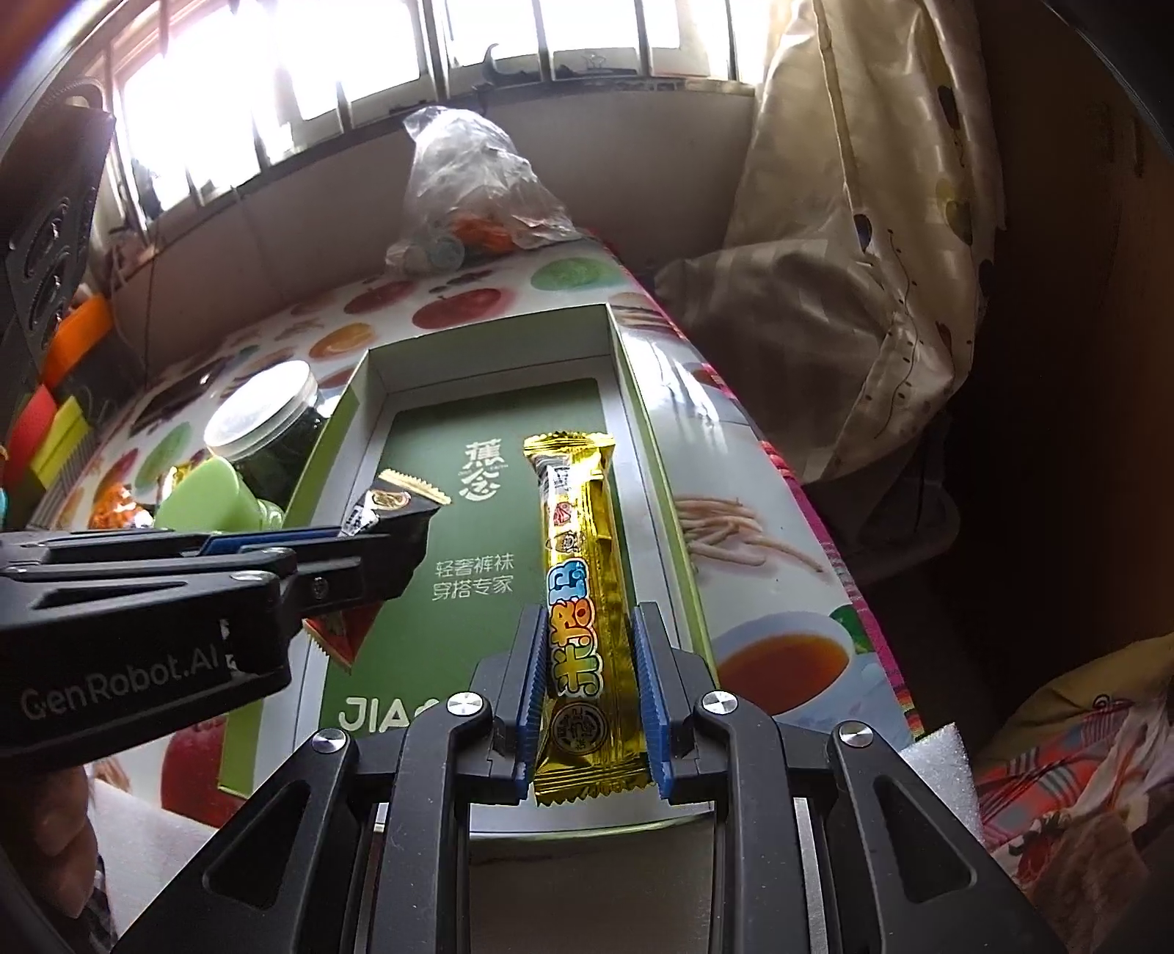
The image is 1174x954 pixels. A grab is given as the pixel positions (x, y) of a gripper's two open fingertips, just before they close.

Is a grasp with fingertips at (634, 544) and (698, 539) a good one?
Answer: Yes

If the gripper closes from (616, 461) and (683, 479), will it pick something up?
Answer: Yes

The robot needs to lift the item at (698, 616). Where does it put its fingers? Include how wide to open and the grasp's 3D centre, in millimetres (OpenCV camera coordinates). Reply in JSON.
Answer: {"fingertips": [[622, 495], [683, 487]], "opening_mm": 24, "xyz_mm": [27, -4, 176]}

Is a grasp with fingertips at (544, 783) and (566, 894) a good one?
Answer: Yes

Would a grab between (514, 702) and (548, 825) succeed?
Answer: No

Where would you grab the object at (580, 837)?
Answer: [[591, 791], [602, 875]]

